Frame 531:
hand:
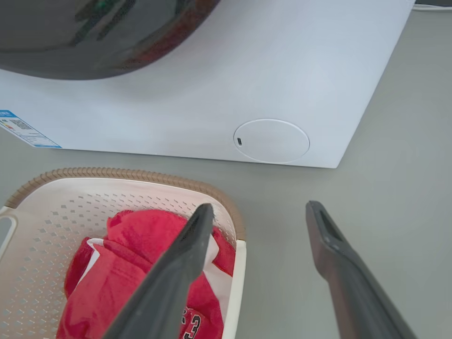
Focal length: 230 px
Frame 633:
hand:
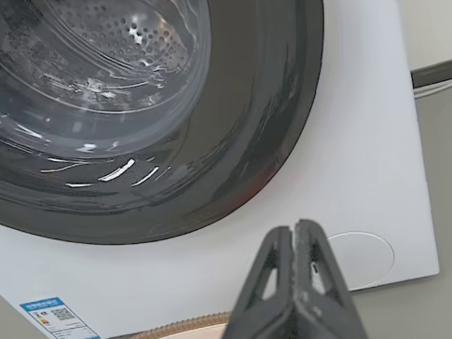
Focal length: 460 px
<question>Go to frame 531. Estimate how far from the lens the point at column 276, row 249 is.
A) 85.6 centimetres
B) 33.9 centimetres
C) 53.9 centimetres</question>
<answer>B)</answer>
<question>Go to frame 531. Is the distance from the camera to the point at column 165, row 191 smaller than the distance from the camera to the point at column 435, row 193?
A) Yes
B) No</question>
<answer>A)</answer>
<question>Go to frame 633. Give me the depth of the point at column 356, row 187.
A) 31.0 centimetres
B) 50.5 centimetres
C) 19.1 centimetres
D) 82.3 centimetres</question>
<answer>B)</answer>
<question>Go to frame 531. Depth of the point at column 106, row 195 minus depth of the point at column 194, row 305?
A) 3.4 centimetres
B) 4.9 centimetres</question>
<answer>B)</answer>
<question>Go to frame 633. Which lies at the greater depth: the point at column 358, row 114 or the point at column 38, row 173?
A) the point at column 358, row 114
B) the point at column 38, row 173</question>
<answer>B)</answer>
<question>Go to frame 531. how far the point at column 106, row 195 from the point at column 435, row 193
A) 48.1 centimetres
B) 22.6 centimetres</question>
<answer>A)</answer>
